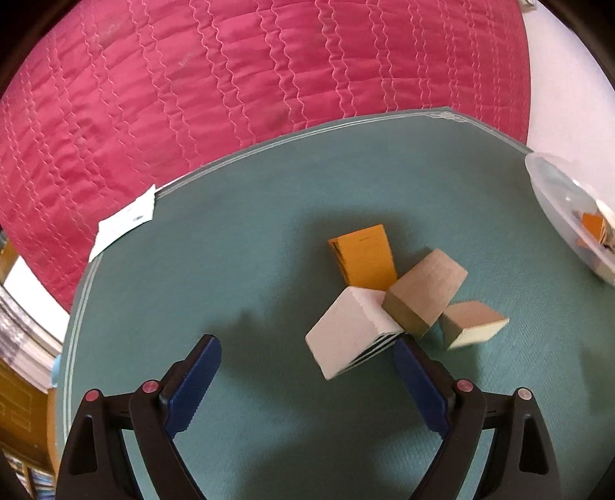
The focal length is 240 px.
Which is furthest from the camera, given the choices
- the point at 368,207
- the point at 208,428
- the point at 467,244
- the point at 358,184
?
the point at 358,184

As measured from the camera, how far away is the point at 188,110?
29.5 cm

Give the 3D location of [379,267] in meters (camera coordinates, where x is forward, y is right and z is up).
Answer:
(0.136, 0.042, 0.002)

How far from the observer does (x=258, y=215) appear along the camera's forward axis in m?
0.221

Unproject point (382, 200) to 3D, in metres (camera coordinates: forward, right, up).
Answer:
(0.201, 0.066, 0.063)

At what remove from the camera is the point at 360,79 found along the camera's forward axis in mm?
334

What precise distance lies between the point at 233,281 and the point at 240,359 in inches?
2.48

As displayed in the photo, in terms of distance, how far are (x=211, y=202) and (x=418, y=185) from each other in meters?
0.233

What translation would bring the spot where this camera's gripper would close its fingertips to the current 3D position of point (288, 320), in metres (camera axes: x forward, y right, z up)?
(0.014, -0.012, 0.003)

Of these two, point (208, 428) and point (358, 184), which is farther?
point (358, 184)

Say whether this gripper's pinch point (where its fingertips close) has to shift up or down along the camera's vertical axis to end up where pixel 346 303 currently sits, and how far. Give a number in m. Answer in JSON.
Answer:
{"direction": "up", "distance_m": 0.018}

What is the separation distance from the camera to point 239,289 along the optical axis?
0.550 ft

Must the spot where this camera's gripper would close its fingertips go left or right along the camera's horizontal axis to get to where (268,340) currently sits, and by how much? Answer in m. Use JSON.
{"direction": "left", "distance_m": 0.025}

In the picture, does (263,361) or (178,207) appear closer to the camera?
(263,361)

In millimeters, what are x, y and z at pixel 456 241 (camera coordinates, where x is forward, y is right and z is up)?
(156, 114, 22)

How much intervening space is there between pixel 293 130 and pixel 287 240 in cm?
29.6

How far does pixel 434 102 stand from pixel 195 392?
62.7cm

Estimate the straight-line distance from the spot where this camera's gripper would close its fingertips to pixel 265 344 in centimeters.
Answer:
2.9

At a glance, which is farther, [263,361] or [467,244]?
[467,244]

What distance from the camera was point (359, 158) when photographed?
0.852 ft

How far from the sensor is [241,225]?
21.7 centimetres

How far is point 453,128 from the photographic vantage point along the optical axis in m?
0.300

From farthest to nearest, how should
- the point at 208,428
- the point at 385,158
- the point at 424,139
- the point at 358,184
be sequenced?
the point at 424,139, the point at 385,158, the point at 358,184, the point at 208,428

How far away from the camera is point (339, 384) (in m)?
0.113

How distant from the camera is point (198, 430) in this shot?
0.105 metres

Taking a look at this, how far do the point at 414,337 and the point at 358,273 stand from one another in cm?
5.0

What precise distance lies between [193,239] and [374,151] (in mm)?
238
